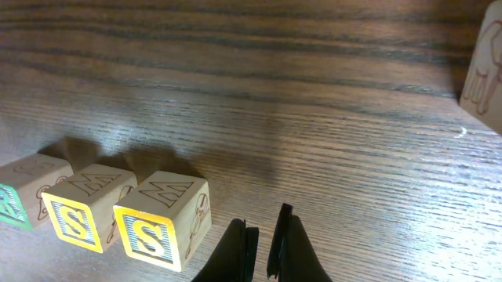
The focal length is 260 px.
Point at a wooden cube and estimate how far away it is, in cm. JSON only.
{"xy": [162, 212], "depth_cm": 10.2}
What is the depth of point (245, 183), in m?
0.118
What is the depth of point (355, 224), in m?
0.108
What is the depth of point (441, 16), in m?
0.073
